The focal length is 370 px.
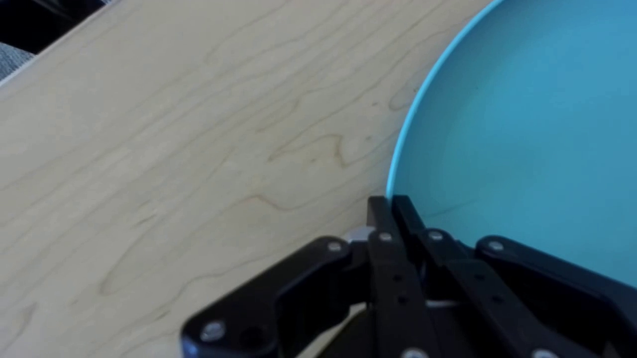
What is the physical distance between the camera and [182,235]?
0.170 metres

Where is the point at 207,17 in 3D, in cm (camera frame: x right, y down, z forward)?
(-5.1, -7.2, 16.2)

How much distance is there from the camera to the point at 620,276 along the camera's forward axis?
0.192 meters

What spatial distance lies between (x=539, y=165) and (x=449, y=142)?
0.051 meters

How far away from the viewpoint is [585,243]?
0.191 m

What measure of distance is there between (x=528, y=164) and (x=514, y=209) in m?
0.024

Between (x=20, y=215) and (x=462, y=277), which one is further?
(x=20, y=215)

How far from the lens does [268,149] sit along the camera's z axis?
17.1cm

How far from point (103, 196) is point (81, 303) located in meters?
0.051

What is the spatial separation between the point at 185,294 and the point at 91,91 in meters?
0.100

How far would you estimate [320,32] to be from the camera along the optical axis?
0.169 metres

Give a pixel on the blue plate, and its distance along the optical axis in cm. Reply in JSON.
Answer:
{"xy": [522, 129], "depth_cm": 18.3}

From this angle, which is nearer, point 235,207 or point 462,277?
point 462,277

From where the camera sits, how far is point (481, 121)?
0.589ft

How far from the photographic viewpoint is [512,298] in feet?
0.294

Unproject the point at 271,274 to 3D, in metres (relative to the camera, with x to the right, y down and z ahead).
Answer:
(-0.014, 0.027, 0.106)

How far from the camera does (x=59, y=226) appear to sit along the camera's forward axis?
0.535 ft
